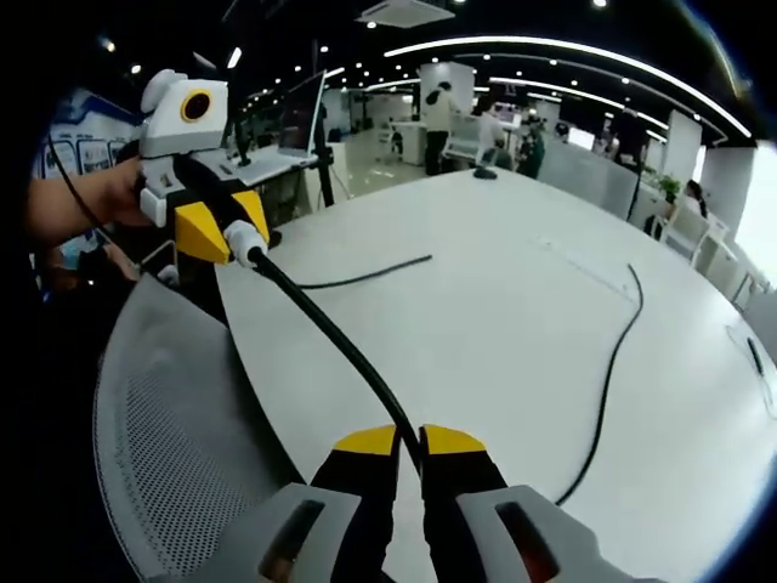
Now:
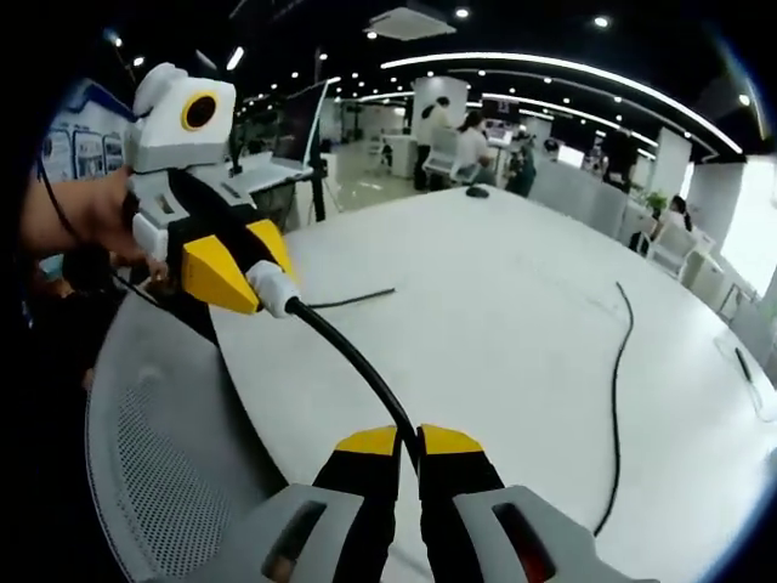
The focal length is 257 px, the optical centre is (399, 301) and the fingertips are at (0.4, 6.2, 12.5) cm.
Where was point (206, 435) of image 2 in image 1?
[216, 418]
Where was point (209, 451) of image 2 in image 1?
[218, 434]
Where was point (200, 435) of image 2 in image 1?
[210, 418]
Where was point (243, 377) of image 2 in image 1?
[252, 359]
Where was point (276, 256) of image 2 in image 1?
[253, 218]
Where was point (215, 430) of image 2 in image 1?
[224, 413]
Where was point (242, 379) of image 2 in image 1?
[250, 360]
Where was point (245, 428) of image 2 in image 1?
[255, 411]
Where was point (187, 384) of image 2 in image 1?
[197, 365]
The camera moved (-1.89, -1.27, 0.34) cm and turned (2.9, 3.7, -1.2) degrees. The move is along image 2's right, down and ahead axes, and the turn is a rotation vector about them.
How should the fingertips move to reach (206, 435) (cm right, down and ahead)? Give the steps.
Same point in image 1: (216, 418)
Lens distortion: too large to triangulate
Depth by eye ≈ 18.2 cm
Right of the camera ≈ -20.0 cm
Down from the camera ≈ 13.8 cm
Offset = (right, down, depth) − fingertips = (-20.0, 13.8, 18.2) − (0.4, 6.2, 12.5) = (-20.4, 7.6, 5.7) cm
Between the fingers? no
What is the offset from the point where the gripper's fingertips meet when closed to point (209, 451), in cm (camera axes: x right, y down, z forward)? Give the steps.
Same point in image 1: (218, 434)
Lens distortion: too large to triangulate
Depth by eye ≈ 16.9 cm
Right of the camera ≈ -18.9 cm
Down from the camera ≈ 14.9 cm
Offset = (right, down, depth) − fingertips = (-18.9, 14.9, 16.9) − (0.4, 6.2, 12.5) = (-19.3, 8.7, 4.4) cm
Between the fingers? no
